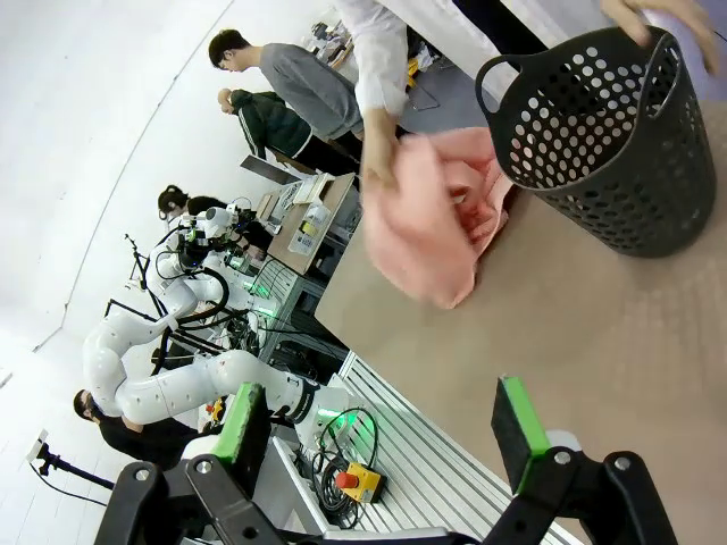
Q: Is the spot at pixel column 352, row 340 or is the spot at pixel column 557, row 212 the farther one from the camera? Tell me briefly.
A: Looks like the spot at pixel column 352, row 340.
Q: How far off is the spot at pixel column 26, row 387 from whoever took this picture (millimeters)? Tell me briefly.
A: 2595 mm or so.
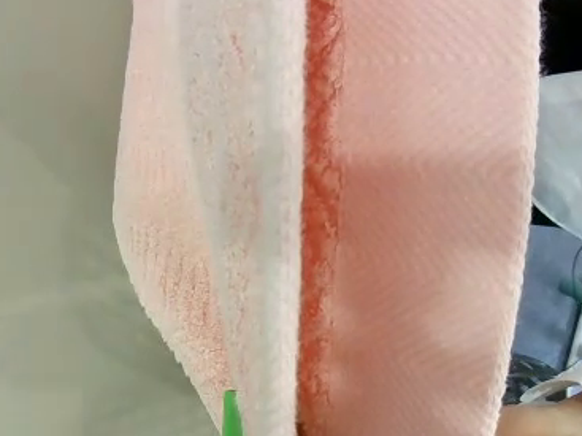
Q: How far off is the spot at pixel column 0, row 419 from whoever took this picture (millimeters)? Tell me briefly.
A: 470 mm or so.
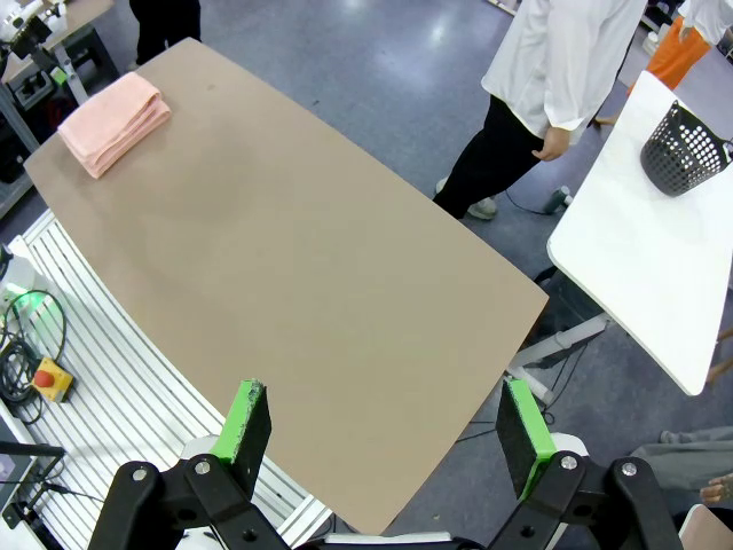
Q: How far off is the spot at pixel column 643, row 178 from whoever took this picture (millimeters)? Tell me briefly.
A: 1028 mm or so.
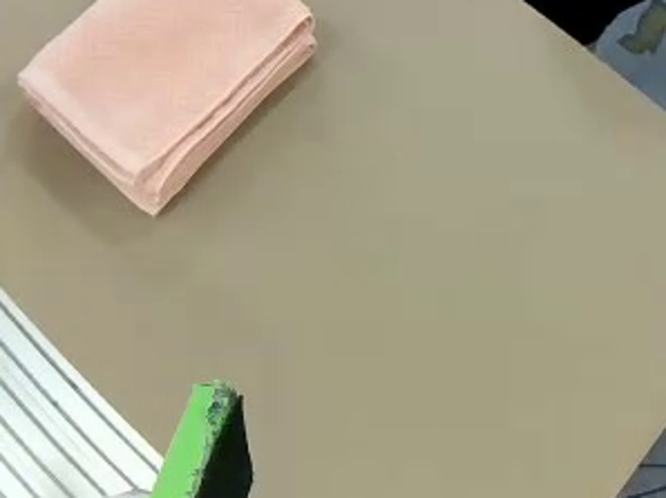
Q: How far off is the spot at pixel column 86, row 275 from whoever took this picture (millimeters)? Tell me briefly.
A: 747 mm or so.
